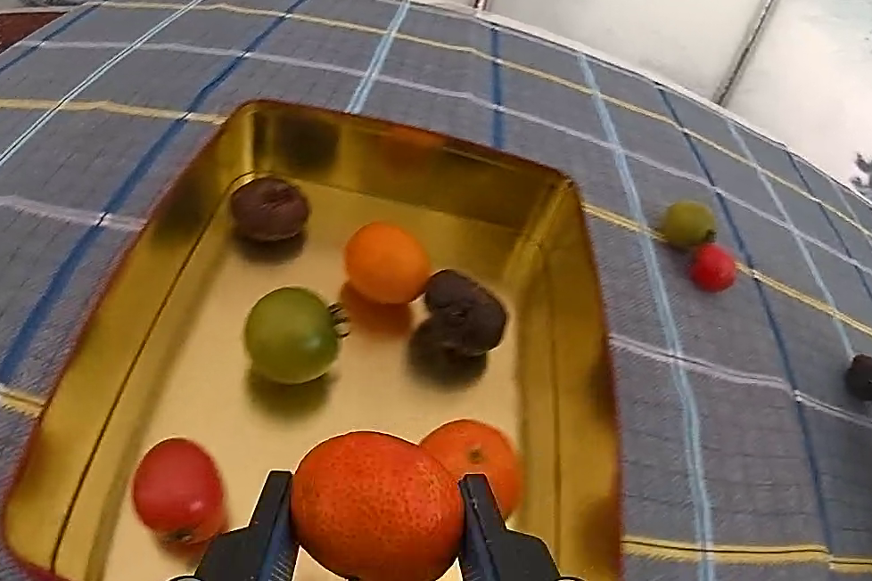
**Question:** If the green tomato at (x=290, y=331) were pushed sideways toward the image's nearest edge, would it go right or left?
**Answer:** left

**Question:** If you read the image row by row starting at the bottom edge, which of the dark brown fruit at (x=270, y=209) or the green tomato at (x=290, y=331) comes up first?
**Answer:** the green tomato

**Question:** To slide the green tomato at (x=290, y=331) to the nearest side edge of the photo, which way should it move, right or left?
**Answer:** left

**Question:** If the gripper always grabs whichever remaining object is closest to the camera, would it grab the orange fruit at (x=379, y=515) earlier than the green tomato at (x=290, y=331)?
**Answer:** yes

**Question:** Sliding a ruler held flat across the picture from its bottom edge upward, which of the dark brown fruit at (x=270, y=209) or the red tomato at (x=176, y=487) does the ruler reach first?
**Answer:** the red tomato

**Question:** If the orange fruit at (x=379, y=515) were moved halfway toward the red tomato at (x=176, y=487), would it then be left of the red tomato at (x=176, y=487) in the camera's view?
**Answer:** no

